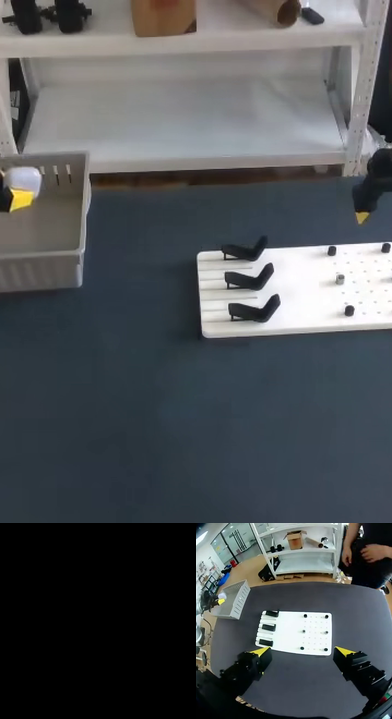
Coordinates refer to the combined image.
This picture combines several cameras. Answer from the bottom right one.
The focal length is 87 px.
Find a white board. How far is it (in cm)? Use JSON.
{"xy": [296, 633], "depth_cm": 31.0}
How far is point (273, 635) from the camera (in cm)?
31.6
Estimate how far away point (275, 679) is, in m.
0.251
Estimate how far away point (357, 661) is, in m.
0.062
